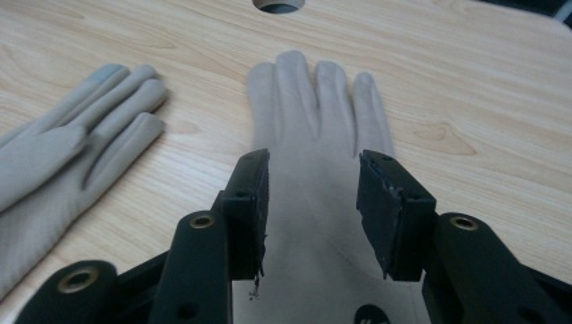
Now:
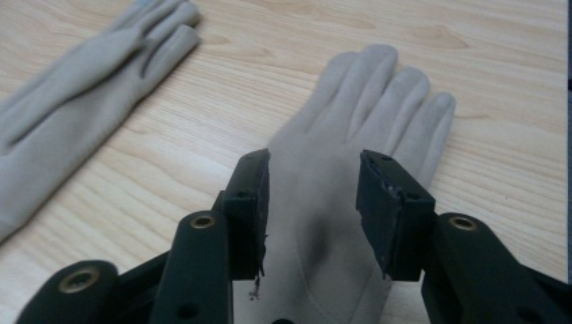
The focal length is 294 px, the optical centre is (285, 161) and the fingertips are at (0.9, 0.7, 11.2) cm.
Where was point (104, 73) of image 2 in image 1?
[31, 188]
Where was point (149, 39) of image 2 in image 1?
[96, 136]
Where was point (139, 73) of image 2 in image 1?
[79, 184]
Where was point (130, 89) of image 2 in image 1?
[64, 207]
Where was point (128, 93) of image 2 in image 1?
[62, 212]
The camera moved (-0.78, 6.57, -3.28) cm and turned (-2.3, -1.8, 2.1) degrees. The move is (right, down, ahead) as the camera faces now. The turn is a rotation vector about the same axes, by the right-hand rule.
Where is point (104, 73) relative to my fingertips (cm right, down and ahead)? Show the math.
In image 1: (31, 188)
Lens distortion: small
Without the rotation = (31, 188) rotated by (2.3, 1.8, -2.1) degrees = (48, 184)
Parallax in y = 184 − 73 = 111 px
Pixels from centre = 184 − 161 = 23 px
Depth = (focal length × move down − pixels from centre × move ahead) ÷ parallax = (294 × 6.57 − 23 × (-3.28)) ÷ 111 = (1931.58 − (-75.44)) ÷ 111 = 2007.02 ÷ 111 = 18.1 cm
Right of the camera = (x − centre x) × depth ÷ focal length = (104 − 285) × 18.1 ÷ 294 = -11.1 cm
Down from the camera = (y − centre y) × depth ÷ focal length = (73 − 161) × 18.1 ÷ 294 = -5.4 cm
From the fingertips = (right, down, depth) − fingertips = (-11.1, -5.4, 18.1) − (0.9, 0.7, 11.2) = (-12.0, -6.1, 6.9) cm
Between the fingers? no
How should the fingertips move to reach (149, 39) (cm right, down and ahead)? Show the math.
In image 1: (96, 136)
Lens distortion: small
Without the rotation = (96, 136) rotated by (2.3, 1.8, -2.1) degrees = (107, 131)
Parallax in y = 131 − 39 = 92 px
Pixels from centre = 131 − 161 = -30 px
Depth = (focal length × move down − pixels from centre × move ahead) ÷ parallax = (294 × 6.57 − (-30) × (-3.28)) ÷ 92 = (1931.58 − 98.4) ÷ 92 = 1833.18 ÷ 92 = 19.9 cm
Right of the camera = (x − centre x) × depth ÷ focal length = (149 − 285) × 19.9 ÷ 294 = -9.2 cm
Down from the camera = (y − centre y) × depth ÷ focal length = (39 − 161) × 19.9 ÷ 294 = -8.3 cm
From the fingertips = (right, down, depth) − fingertips = (-9.2, -8.3, 19.9) − (0.9, 0.7, 11.2) = (-10.1, -9.0, 8.7) cm
Between the fingers? no
